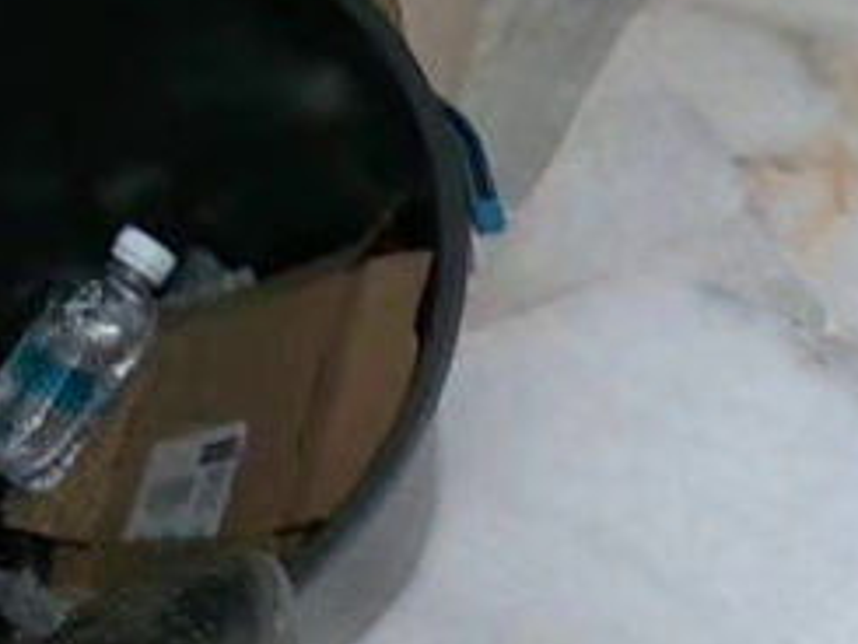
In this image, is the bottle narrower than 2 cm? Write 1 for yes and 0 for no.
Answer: 0
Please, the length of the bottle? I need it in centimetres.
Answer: Approx. 13.1 cm.
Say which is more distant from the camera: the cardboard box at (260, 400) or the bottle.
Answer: The bottle.
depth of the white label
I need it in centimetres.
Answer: Approx. 59.1 cm.
